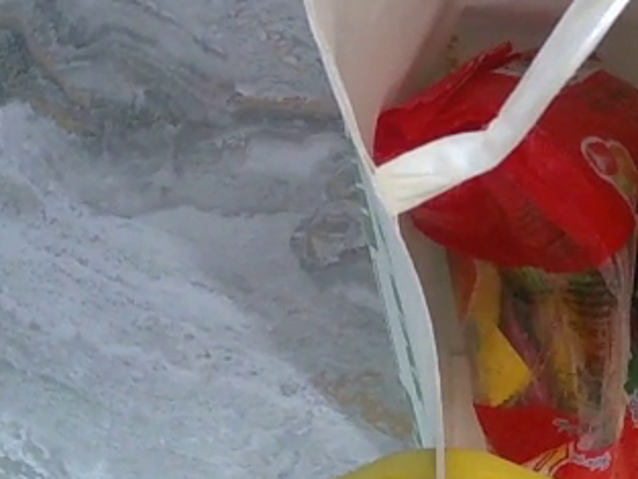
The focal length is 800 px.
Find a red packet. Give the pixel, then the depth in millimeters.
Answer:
(547, 182), 192 millimeters

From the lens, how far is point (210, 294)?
334mm

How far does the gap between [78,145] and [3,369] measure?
0.314 feet

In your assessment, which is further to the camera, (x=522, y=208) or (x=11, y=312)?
(x=11, y=312)

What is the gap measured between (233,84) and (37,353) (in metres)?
0.134

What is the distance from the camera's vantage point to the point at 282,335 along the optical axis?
0.333 m

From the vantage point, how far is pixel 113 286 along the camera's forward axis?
338 mm

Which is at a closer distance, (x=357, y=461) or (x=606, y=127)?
(x=606, y=127)

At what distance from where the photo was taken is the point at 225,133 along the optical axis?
33.0cm

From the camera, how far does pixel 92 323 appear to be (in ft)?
1.114

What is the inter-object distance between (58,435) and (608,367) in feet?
0.778

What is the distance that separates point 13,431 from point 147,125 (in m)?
0.135

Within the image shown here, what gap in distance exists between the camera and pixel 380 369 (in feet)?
1.083

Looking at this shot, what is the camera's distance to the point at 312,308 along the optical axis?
0.331 meters

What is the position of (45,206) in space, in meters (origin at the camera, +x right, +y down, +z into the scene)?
(-0.109, -0.014, 0.338)

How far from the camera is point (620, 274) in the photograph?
0.618ft

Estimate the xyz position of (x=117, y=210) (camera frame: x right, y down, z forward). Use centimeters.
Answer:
(-8.0, -1.2, 33.6)
